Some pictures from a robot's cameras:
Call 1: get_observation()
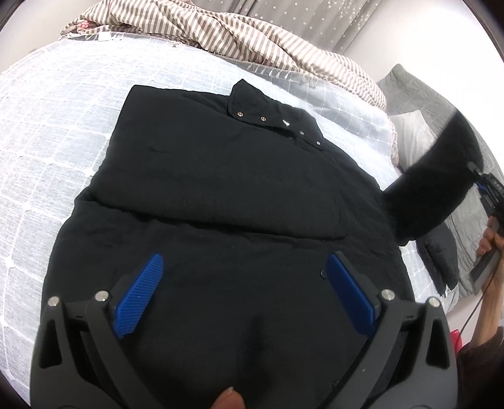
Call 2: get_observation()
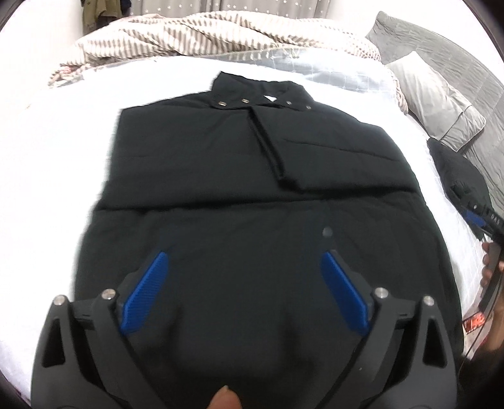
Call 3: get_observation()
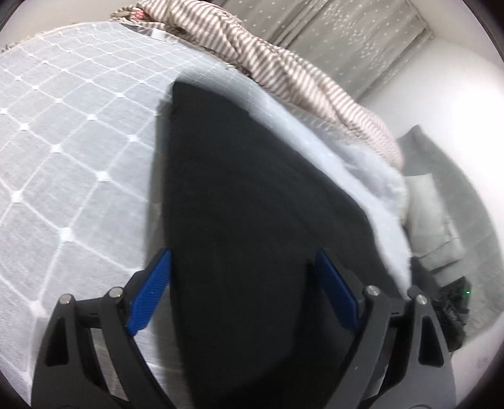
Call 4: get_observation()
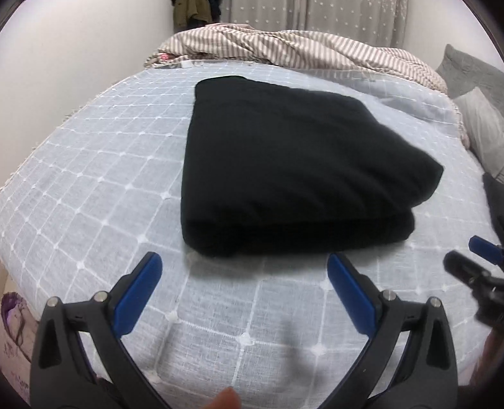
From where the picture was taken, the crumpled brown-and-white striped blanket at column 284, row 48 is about 25.1 inches away.
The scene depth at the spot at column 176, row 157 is 11.5 inches.
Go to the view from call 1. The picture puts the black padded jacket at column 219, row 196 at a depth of 7.6 inches.
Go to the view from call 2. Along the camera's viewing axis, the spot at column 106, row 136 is 11.1 inches out.
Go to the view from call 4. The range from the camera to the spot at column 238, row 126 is 7.8 inches.
